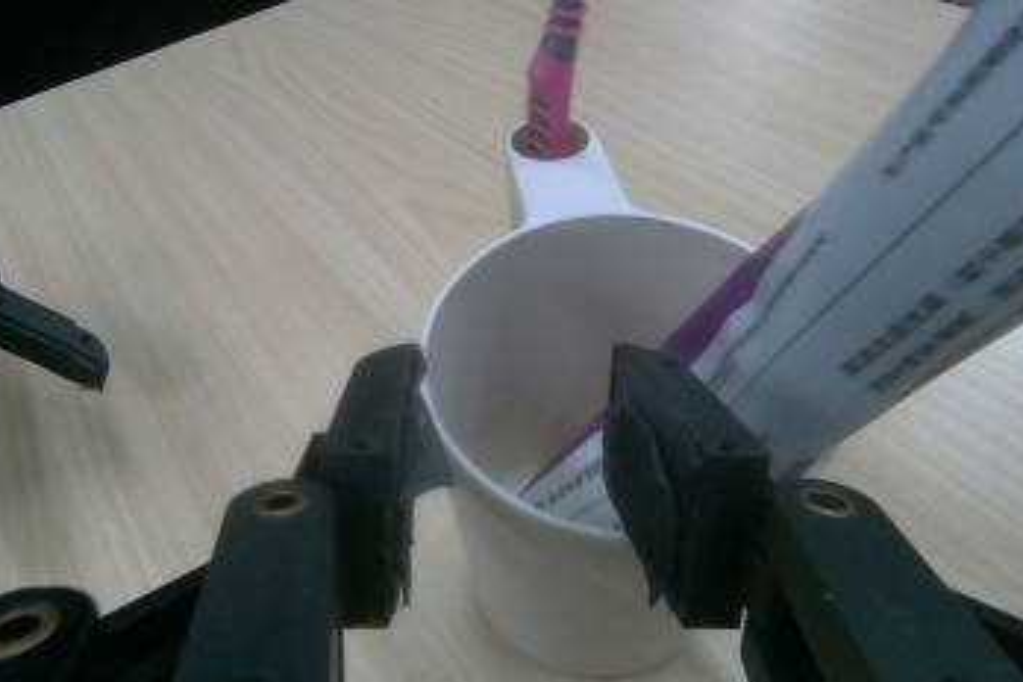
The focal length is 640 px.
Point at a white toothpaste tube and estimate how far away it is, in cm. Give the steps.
Position in the image: (924, 257)
Edge pixels: (847, 165), (1016, 324)
Apparent size = √((1016 - 847)² + (324 - 165)²) = 232 px
True size ≈ 2.9 cm
Depth = focal length × true size / apparent size = 640 × 2.9 / 232 = 8.0 cm
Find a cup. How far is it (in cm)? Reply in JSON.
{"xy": [601, 271], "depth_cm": 14.2}
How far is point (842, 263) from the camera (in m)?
0.089
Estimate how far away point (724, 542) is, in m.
0.073
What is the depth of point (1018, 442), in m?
0.203
